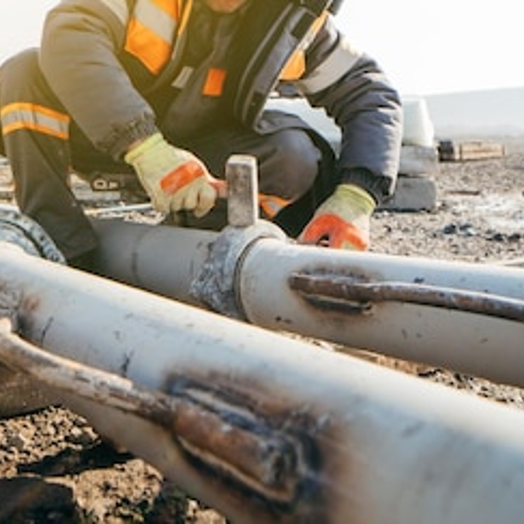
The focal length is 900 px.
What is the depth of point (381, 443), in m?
0.74
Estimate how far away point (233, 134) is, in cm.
189.8
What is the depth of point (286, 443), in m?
0.77
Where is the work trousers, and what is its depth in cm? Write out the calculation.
Pixel: (78, 153)
Endpoints: (5, 149), (336, 183)
Span in pixels = √((336 − 5)² + (183 − 149)²) = 333 px
True span ≈ 69.0 cm
Distance = focal length × true span ÷ span in pixels = 900 × 69.0 ÷ 333 = 186.5 cm
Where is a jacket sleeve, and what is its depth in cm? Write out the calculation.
Pixel: (355, 110)
Endpoints: (323, 26), (389, 194)
Span in pixels = √((389 − 323)² + (194 − 26)²) = 180 px
True span ≈ 37.7 cm
Distance = focal length × true span ÷ span in pixels = 900 × 37.7 ÷ 180 = 188.5 cm
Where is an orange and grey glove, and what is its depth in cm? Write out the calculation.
Pixel: (172, 177)
Endpoints: (134, 147), (211, 207)
Span in pixels = √((211 − 134)² + (207 − 147)²) = 98 px
True span ≈ 16.5 cm
Distance = focal length × true span ÷ span in pixels = 900 × 16.5 ÷ 98 = 151.5 cm
